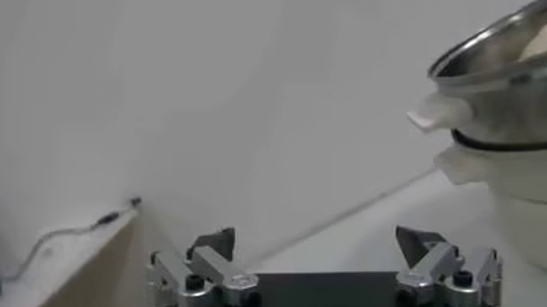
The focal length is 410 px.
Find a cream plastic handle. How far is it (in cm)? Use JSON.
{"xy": [443, 112], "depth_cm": 36.5}
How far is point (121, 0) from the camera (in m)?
0.695
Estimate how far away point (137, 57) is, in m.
0.713
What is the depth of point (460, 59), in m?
0.480
